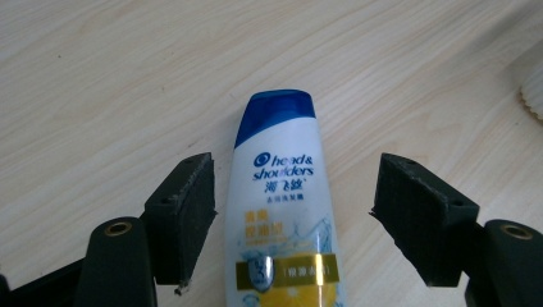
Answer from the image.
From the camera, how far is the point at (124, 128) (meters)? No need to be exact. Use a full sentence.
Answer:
The estimated depth of the point at (124, 128) from the camera is 0.19 m.
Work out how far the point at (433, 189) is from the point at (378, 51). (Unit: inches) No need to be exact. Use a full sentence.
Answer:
Taking depth into account, the point at (433, 189) and the point at (378, 51) are 7 in apart.
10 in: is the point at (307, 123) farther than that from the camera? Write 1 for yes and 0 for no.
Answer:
0
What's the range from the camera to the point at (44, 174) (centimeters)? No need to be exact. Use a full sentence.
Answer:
Measured from the camera, the point at (44, 174) is 18 cm away.
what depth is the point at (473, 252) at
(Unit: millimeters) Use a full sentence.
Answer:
From the lens, the point at (473, 252) is about 68 mm away.
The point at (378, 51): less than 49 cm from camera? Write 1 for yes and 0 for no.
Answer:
1
